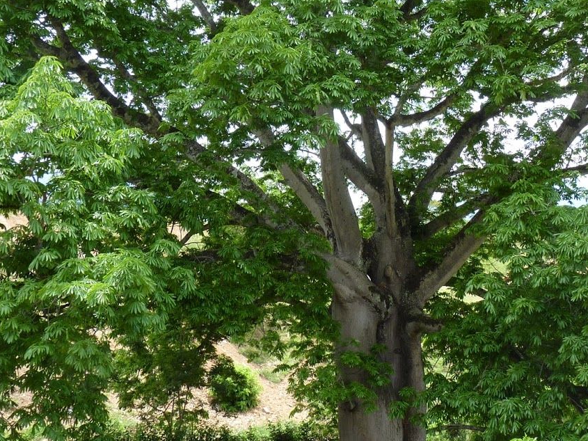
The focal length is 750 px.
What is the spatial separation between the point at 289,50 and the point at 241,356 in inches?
640

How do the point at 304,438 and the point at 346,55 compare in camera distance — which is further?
the point at 304,438

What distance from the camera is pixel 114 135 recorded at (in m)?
6.68

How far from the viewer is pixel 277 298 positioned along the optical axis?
10.1 meters

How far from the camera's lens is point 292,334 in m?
11.4

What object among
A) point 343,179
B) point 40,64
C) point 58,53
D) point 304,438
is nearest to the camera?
point 40,64

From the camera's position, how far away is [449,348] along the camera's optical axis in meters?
9.34

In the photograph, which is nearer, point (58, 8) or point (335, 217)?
point (58, 8)

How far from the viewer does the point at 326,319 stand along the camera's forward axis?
9985 millimetres

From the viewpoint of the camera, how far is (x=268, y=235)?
920cm

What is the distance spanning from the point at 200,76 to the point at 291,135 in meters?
1.13

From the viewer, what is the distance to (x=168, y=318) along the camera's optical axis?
8416 mm

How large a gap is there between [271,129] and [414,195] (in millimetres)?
3365

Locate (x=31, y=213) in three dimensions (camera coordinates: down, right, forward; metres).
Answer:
(-0.07, -2.23, 6.63)

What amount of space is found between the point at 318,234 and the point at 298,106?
2.94 metres

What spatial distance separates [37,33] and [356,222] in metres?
4.94

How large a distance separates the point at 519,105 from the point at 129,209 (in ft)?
15.7

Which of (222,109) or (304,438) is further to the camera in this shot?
(304,438)

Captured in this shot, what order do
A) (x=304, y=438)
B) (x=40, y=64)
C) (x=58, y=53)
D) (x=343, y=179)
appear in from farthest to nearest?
(x=304, y=438)
(x=343, y=179)
(x=58, y=53)
(x=40, y=64)

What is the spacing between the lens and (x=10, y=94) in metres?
6.87

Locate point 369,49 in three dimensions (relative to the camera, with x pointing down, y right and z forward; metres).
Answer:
(-1.87, 0.82, 8.02)

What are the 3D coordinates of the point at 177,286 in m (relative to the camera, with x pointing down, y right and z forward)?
(0.69, -1.22, 8.15)

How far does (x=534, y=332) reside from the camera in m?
7.63
